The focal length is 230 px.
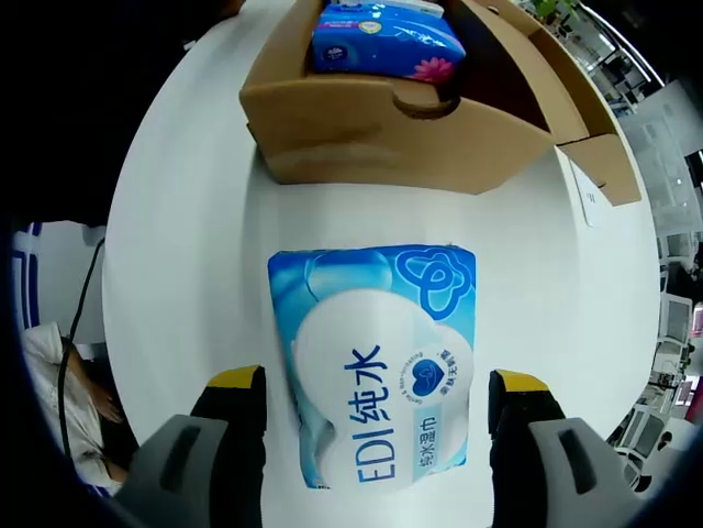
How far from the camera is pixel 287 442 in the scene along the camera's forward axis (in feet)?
0.453

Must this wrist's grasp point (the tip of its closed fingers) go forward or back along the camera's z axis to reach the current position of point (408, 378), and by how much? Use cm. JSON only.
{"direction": "back", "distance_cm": 4.2}

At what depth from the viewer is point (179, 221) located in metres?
0.142

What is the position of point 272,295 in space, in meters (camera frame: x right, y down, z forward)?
(-0.041, 0.011, 0.096)

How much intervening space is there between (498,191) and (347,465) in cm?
22.3

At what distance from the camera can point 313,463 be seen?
0.085 m

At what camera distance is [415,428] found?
0.275 ft

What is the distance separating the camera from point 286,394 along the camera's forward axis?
0.467 ft

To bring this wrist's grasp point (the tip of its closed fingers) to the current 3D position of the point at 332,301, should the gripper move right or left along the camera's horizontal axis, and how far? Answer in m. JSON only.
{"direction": "left", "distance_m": 0.024}

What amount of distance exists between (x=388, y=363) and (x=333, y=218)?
0.105 metres

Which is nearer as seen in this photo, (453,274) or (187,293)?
(453,274)

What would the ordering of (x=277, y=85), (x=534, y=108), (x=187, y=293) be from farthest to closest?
(x=187, y=293)
(x=534, y=108)
(x=277, y=85)

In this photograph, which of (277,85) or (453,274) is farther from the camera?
(453,274)

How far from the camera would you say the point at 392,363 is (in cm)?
8.5

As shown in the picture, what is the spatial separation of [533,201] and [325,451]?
0.253 m

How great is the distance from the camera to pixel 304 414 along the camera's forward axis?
0.290 feet

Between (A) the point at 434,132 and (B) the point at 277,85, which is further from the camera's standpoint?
(A) the point at 434,132

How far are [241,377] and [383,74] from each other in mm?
264

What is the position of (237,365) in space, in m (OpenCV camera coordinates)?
(-0.094, 0.069, 0.140)

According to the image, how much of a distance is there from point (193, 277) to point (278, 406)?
4.54 inches

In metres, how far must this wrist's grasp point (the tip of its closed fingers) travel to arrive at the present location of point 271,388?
0.086

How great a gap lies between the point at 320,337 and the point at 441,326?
4.9 centimetres

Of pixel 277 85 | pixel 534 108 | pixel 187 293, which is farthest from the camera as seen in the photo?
pixel 187 293

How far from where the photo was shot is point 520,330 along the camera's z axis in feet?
0.541

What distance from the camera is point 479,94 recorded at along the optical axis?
0.130 meters

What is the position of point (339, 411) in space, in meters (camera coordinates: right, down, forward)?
(-0.011, 0.057, 0.081)

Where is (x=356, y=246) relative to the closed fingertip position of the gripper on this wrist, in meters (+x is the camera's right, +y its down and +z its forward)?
(-0.018, -0.072, 0.028)
